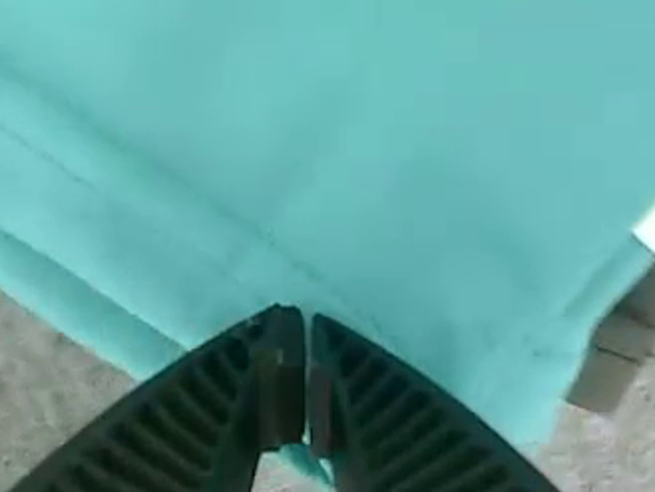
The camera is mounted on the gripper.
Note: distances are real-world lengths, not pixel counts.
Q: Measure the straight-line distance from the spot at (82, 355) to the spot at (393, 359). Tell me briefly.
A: My estimate is 14.5 cm.
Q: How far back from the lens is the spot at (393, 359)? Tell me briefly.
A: Maybe 11.8 cm.
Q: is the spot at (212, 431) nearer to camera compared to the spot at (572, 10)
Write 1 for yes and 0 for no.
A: 1
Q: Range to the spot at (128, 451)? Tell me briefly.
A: That's 10.1 cm.
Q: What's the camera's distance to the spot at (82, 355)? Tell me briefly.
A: I'd say 24.3 cm.
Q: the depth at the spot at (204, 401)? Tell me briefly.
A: Maybe 11.2 cm.
